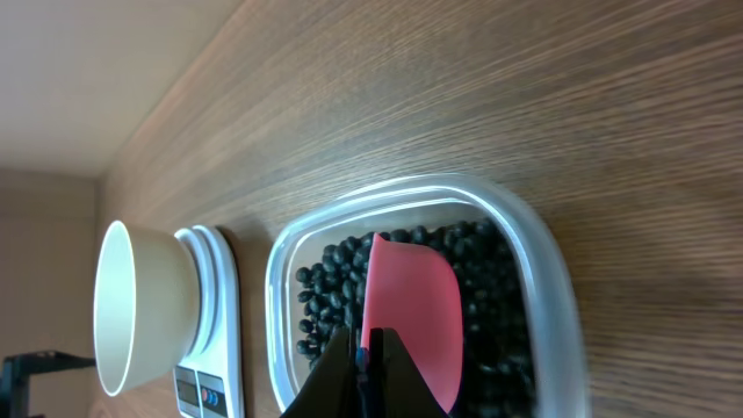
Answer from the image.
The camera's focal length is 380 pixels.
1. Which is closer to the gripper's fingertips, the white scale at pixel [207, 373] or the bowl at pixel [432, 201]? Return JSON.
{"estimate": "bowl"}
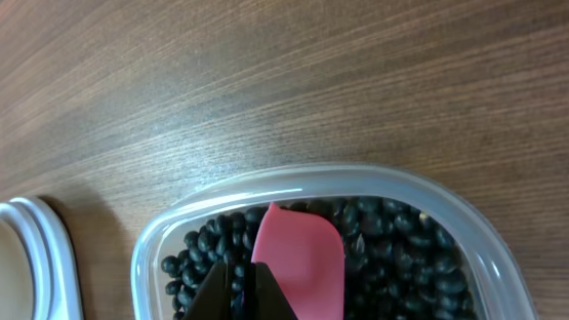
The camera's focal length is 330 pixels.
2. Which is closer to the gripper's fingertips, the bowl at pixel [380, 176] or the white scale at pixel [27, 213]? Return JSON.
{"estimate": "bowl"}
